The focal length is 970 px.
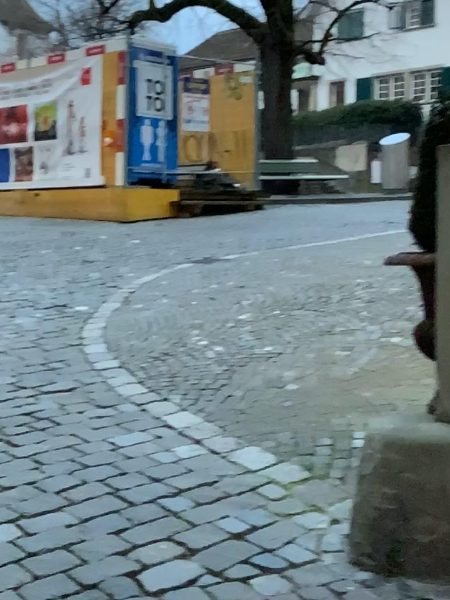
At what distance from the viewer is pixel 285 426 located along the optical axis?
14.9ft

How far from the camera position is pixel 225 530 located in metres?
3.44

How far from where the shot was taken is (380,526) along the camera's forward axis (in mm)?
3211

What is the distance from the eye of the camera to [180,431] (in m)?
4.52

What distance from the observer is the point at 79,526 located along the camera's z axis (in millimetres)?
3384
